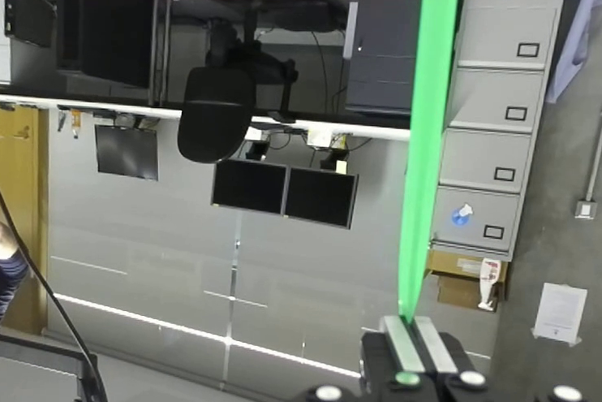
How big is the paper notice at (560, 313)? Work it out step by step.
Actual span ≈ 30.5 cm
Opposite edges: (554, 340), (568, 285)
Span in the image = √((568 - 554)² + (340 - 285)²) = 57 px
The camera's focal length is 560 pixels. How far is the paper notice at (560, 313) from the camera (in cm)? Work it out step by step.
Depth = focal length × actual span / span in the image = 560 × 30.5 / 57 = 299.6 cm
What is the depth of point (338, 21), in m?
3.203
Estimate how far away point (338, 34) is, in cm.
340.1
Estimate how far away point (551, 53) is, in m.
2.706
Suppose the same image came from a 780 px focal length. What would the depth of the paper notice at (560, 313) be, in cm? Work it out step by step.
Depth = focal length × actual span / span in the image = 780 × 30.5 / 57 = 417.4 cm
